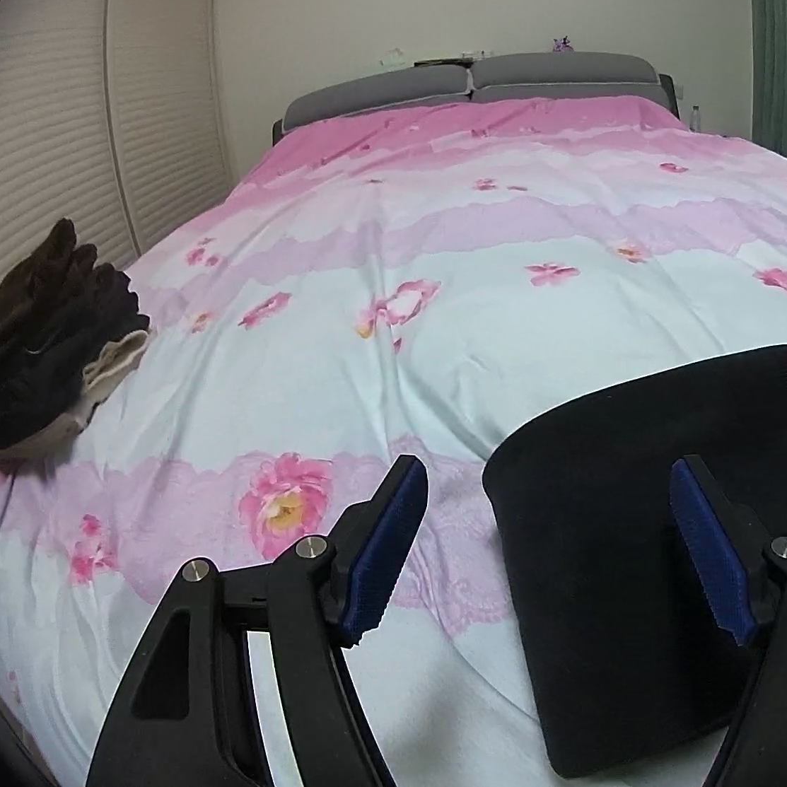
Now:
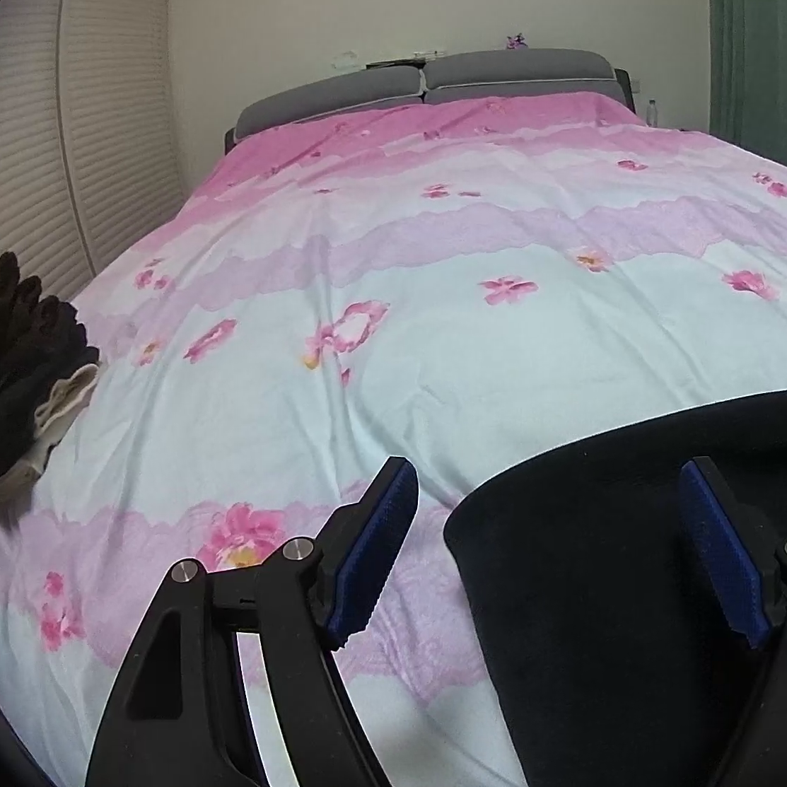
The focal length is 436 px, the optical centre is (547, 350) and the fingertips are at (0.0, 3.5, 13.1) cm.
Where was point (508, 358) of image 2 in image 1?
[550, 333]
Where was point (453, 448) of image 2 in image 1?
[496, 409]
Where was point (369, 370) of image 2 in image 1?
[419, 340]
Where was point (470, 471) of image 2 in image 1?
[510, 430]
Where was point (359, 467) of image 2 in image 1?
[407, 423]
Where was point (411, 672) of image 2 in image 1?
[440, 608]
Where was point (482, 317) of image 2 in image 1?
[527, 297]
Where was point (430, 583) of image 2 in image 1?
[465, 528]
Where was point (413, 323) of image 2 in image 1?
[462, 300]
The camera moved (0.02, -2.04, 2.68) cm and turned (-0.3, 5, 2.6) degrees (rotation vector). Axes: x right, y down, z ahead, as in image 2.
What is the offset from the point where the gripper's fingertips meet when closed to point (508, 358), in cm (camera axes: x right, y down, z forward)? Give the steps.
Same point in image 1: (550, 333)
Lens distortion: small
With the camera's turn undone = (550, 333) rotated by (0.3, -5, -2.6) degrees = (511, 331)
Disparity in y = 331 - 358 = -27 px
Pixels from centre = 331 - 350 = -19 px
Depth = (focal length * move down - pixels from centre * move ahead) / disparity = (436 * (-2.04) - (-19) * 2.68) / (-27) = (-889.44 - (-50.92)) / (-27) = -838.52 / (-27) = 31.1 cm
Right of the camera = (x - centre x) * depth / focal length = (508 - 547) * 31.1 / 436 = -2.8 cm
Down from the camera = (y - centre y) * depth / focal length = (358 - 350) * 31.1 / 436 = 0.6 cm
Offset = (right, down, depth) - fingertips = (-2.8, 0.6, 31.1) - (0.0, 3.5, 13.1) = (-2.8, -2.9, 18.0) cm
Between the fingers? no
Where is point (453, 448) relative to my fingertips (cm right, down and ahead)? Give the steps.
Same point in image 1: (496, 409)
Lens distortion: too large to triangulate
Depth by eye ~ 26.3 cm
Right of the camera ~ -5.8 cm
Down from the camera ~ 6.2 cm
Offset = (right, down, depth) - fingertips = (-5.8, 6.2, 26.3) - (0.0, 3.5, 13.1) = (-5.8, 2.7, 13.2) cm
Between the fingers? no
